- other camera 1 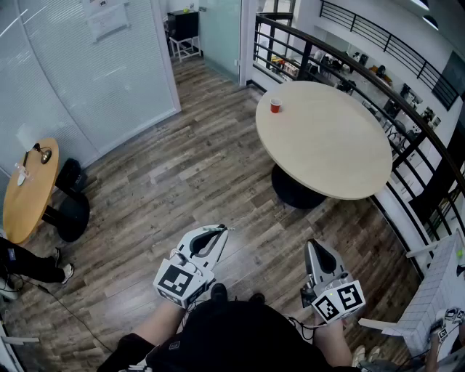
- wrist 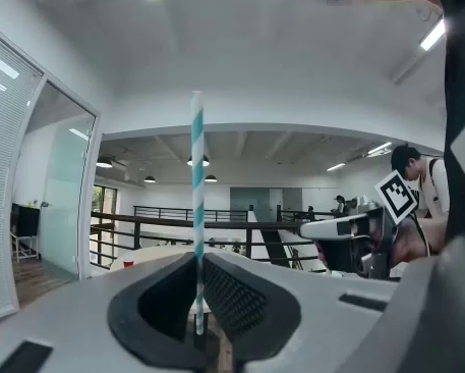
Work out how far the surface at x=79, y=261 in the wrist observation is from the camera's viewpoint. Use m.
The depth is 1.25 m.

